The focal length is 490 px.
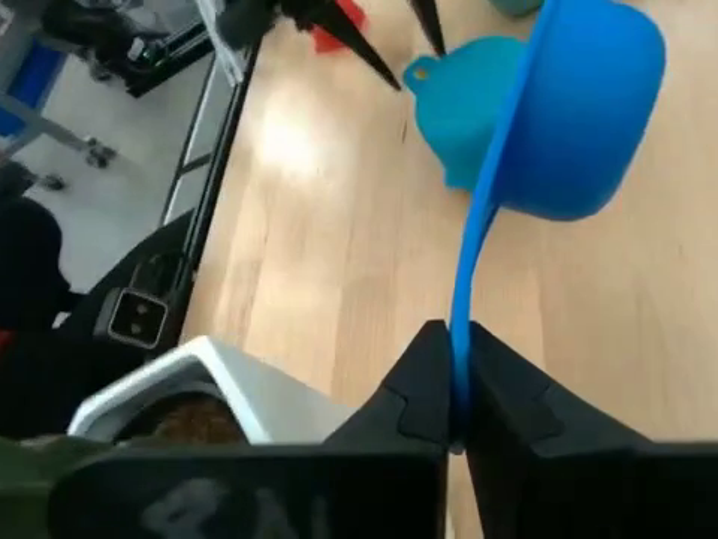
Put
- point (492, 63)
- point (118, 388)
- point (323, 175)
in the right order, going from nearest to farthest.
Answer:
point (118, 388)
point (492, 63)
point (323, 175)

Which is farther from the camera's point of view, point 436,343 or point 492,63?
point 492,63

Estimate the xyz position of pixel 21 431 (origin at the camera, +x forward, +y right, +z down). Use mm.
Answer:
(658, -431, 209)

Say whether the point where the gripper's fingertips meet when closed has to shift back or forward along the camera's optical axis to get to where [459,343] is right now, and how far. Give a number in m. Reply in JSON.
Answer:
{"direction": "back", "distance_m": 0.018}

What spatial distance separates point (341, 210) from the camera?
38.7cm

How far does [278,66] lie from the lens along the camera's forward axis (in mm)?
565

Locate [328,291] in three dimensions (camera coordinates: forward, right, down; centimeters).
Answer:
(35.8, -2.1, 1.6)

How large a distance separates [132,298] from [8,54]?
10.914ft

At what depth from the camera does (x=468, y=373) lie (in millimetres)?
84

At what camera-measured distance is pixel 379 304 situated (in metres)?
0.32

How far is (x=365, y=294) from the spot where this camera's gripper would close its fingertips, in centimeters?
22.7

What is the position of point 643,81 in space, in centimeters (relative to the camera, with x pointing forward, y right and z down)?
(10.7, 6.8, -4.5)

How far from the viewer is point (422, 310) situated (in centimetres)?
29.9

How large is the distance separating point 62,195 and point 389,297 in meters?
3.84

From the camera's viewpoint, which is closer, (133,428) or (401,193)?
(133,428)

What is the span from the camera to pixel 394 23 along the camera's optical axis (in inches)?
18.13

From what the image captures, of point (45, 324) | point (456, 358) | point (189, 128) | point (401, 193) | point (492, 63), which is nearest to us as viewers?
point (456, 358)

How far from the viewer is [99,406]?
0.21 metres

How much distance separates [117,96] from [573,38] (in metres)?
3.73

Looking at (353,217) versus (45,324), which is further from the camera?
(45,324)

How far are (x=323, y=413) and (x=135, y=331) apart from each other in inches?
11.30

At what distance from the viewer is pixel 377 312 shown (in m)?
0.32

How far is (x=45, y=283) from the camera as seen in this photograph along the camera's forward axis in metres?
1.00

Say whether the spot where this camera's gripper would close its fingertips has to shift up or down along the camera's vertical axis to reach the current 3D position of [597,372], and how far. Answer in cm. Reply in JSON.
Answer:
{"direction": "down", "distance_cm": 3.2}

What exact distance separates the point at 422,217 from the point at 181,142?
2674 millimetres

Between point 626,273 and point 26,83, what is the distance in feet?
11.99

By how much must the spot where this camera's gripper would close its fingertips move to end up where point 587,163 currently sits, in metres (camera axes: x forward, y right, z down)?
(0.007, 0.036, -0.044)
